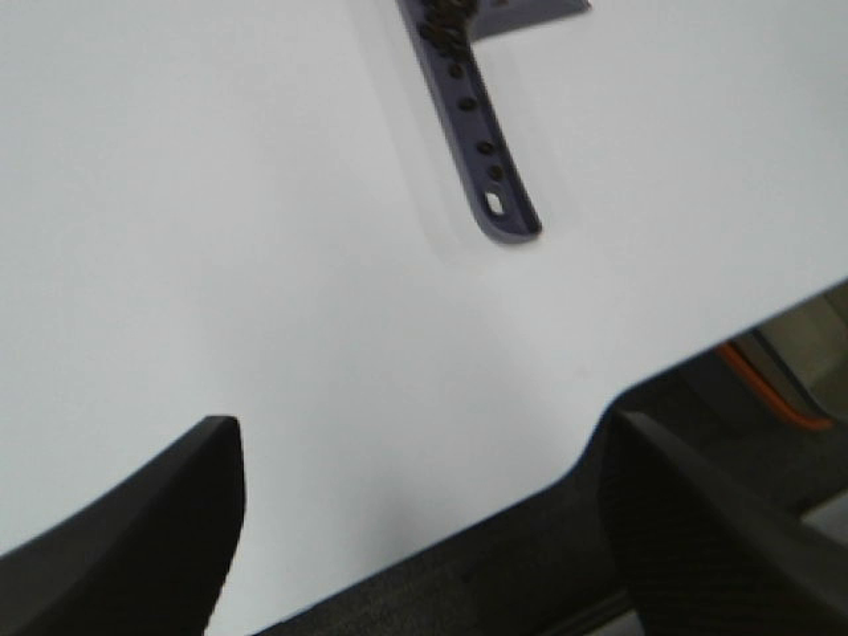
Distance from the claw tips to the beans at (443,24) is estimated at 343 millimeters.
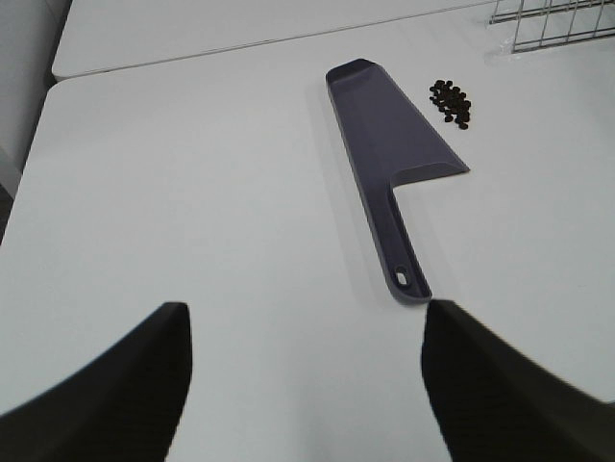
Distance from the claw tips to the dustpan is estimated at 413 millimeters.
